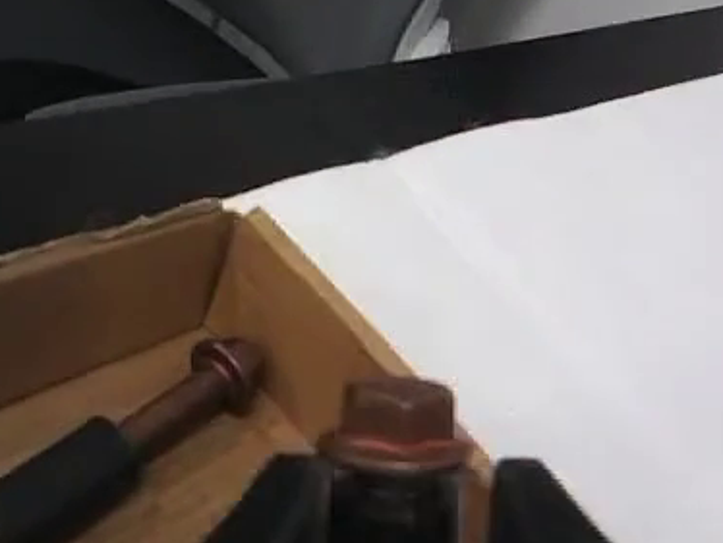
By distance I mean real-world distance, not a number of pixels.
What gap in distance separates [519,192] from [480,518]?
0.174 metres

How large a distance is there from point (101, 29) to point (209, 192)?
0.617 m

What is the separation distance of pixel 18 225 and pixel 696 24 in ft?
1.217

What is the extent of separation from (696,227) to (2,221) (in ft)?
0.807

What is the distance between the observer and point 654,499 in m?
0.263

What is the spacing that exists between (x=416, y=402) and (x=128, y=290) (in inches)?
5.55

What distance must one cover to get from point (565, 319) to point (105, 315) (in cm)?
14.5

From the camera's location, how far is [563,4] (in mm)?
731

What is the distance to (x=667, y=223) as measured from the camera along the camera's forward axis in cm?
36.0

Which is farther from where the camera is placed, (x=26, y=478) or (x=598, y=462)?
(x=598, y=462)

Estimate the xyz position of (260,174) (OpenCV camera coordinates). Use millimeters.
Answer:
(-34, -33, 325)

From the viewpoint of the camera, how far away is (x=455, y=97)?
1.279ft

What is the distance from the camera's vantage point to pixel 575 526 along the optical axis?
0.097m

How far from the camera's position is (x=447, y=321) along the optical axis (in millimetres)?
292

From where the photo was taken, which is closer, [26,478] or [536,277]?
[26,478]

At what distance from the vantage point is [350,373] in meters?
0.219

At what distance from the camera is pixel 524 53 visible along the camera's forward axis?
43.1 centimetres

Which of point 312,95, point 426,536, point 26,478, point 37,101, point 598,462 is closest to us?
point 426,536

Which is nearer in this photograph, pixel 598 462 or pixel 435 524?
pixel 435 524

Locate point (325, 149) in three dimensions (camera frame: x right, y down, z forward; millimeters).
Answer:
(-13, -44, 343)

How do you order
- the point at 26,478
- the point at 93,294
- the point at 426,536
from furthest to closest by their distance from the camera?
the point at 93,294, the point at 26,478, the point at 426,536

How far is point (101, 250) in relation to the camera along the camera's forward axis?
231 millimetres

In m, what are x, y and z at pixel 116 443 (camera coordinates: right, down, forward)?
(-0.056, 0.039, 0.220)
